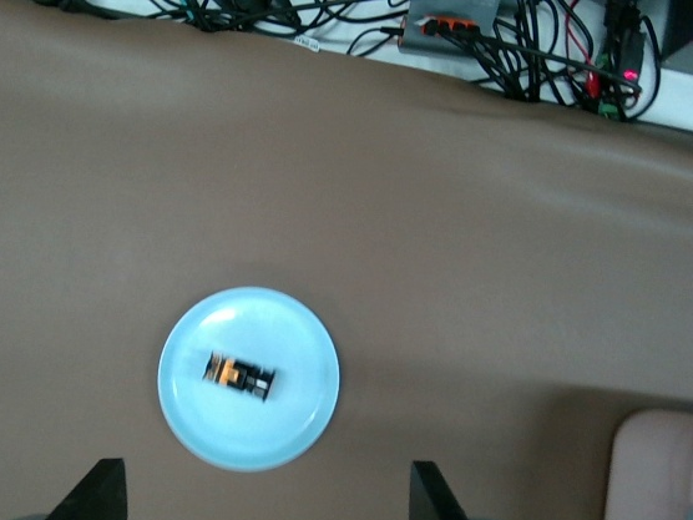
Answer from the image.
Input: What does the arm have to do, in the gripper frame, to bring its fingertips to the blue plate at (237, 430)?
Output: 5 cm left / 10 cm down / 34 cm forward.
